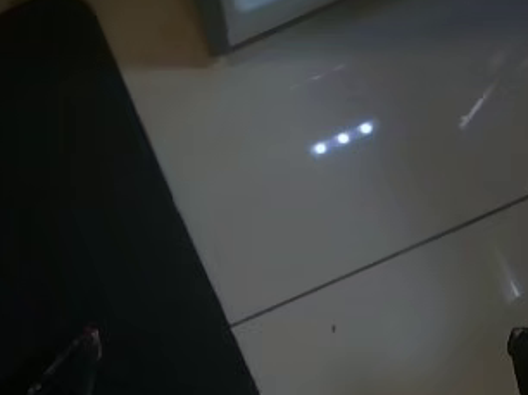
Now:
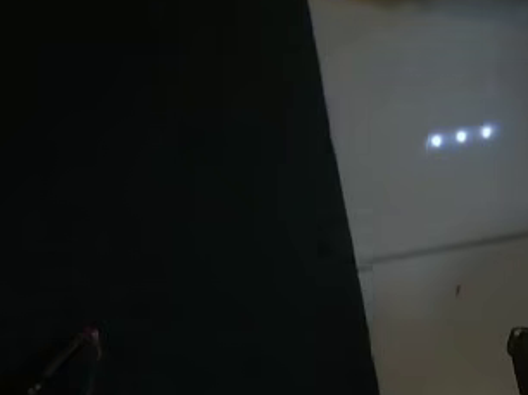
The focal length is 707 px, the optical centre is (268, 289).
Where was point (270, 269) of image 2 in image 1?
[150, 354]
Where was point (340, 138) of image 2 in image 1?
[188, 208]
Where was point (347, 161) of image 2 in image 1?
[199, 228]
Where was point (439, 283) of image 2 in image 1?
[316, 327]
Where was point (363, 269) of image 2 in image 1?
[240, 332]
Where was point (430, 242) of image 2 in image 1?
[298, 288]
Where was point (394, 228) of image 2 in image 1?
[260, 283]
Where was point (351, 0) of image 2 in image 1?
[164, 69]
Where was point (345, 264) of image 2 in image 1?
[222, 331]
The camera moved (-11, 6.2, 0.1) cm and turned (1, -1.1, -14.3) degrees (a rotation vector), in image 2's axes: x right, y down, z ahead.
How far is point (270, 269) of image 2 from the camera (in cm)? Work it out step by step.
Same point in image 1: (150, 354)
Lens distortion: small
Without the rotation = (150, 354) rotated by (-1, 1.1, 14.3) degrees = (150, 337)
Shift in x = 150 - 270 = -120 px
Pixels from centre = 150 - 268 = -118 px
Depth = (focal length * move right - pixels from centre * move ahead) / shift = (707 * (-11) - (-118) * 0.1) / (-120) = (-7777 - (-11.8)) / (-120) = -7765.2 / (-120) = 64.7 cm
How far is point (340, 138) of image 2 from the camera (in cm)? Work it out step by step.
Same point in image 1: (188, 208)
Lens distortion: small
Without the rotation = (188, 208) rotated by (-1, 1.1, 14.3) degrees = (223, 205)
Shift in x = 223 - 340 = -117 px
Pixels from centre = 223 - 268 = -45 px
Depth = (focal length * move right - pixels from centre * move ahead) / shift = (707 * (-11) - (-45) * 0.1) / (-117) = (-7777 - (-4.5)) / (-117) = -7772.5 / (-117) = 66.4 cm
